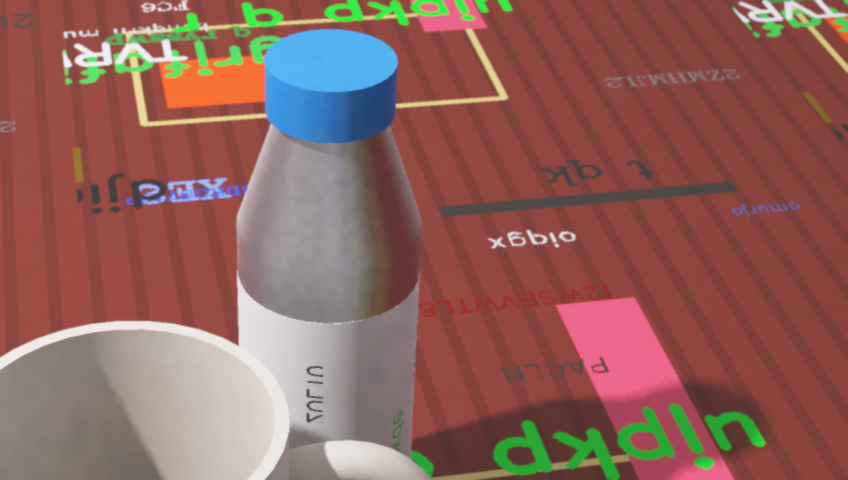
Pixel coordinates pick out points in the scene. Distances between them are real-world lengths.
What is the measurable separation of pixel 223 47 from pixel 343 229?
319 mm

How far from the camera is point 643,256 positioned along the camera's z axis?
574mm

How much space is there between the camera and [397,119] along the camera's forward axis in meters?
0.644

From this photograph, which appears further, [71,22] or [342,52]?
[71,22]

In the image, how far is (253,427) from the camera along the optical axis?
37.8cm

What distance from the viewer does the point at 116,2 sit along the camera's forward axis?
2.352ft

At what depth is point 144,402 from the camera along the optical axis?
0.392m

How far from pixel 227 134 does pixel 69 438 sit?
0.253 meters

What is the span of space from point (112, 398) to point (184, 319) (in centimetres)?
14.4

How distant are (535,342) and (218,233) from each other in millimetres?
119

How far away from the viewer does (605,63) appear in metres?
0.689

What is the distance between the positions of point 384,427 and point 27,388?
0.091m

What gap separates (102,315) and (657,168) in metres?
0.214

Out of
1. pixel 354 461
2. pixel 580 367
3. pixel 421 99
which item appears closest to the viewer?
pixel 354 461

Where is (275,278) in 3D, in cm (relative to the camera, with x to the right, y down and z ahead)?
(-3.4, 0.9, 39.1)

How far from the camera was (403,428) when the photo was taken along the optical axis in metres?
0.428

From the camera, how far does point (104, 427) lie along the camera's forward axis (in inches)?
15.51

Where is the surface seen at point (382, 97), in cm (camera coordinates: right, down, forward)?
(-0.9, -3.2, 37.5)

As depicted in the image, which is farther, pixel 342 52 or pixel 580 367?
pixel 580 367

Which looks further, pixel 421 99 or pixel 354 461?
pixel 421 99

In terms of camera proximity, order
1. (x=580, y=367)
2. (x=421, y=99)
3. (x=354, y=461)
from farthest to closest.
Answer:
(x=421, y=99), (x=580, y=367), (x=354, y=461)

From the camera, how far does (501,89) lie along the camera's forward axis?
26.27 inches

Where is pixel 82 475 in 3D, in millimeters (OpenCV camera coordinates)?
(-81, 56, 399)
